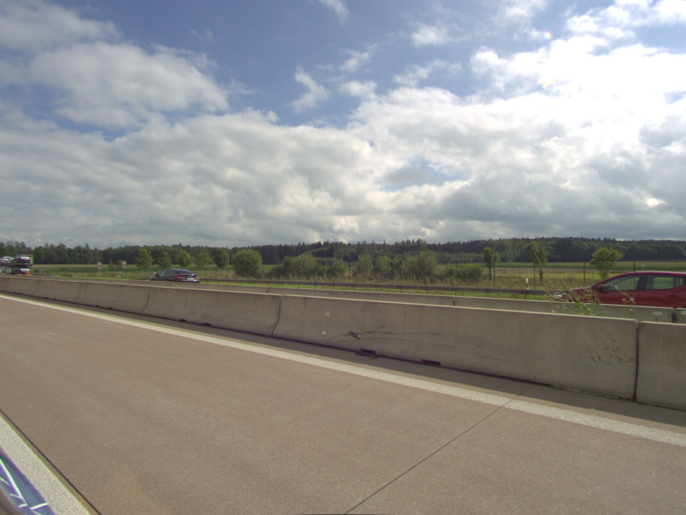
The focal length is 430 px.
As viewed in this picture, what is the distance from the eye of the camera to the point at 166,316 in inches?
446

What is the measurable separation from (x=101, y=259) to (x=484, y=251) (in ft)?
219

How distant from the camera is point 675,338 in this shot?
4.38 meters

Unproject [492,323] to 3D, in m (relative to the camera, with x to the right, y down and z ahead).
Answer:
(1.99, 0.84, 5.66)

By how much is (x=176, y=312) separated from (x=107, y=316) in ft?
9.44

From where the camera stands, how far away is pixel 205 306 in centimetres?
1041

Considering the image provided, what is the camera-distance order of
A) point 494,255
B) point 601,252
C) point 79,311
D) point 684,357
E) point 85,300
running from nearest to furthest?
point 684,357
point 79,311
point 85,300
point 601,252
point 494,255

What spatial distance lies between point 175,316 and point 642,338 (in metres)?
9.97

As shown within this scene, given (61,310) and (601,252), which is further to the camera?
(601,252)

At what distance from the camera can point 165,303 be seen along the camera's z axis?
38.6 ft

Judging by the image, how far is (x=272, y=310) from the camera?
28.5 ft

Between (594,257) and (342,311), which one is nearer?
(342,311)

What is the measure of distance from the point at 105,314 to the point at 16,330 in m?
3.12

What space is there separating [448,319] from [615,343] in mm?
2031

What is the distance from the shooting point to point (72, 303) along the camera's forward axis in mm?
16461

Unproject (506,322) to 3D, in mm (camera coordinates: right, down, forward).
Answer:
(2099, 806, 5497)

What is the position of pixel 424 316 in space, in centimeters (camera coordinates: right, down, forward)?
(120, 84, 631)

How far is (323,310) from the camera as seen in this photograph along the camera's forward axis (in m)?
7.70

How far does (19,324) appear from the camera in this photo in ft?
35.7

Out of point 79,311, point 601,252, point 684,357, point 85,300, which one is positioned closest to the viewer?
point 684,357

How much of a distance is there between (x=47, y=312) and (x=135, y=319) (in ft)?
14.7

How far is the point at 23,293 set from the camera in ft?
71.3

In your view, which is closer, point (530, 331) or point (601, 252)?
point (530, 331)
